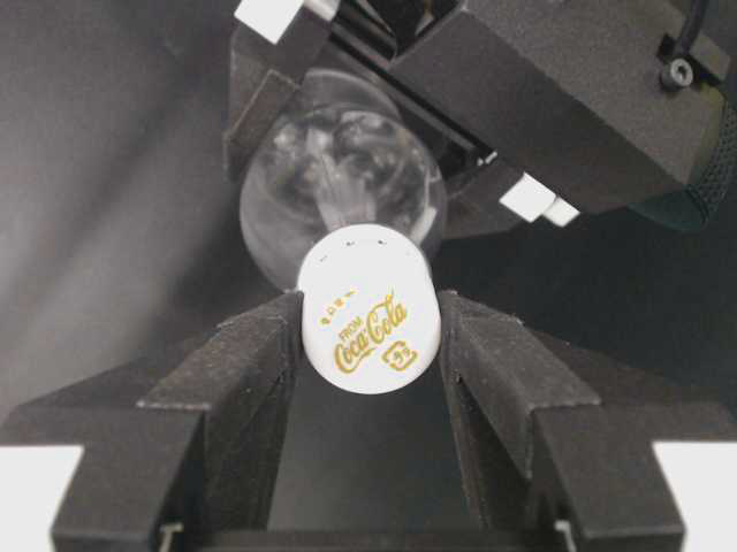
Point to the white cap, then give the depth in cm. Answer: <370, 323>, 16.0 cm
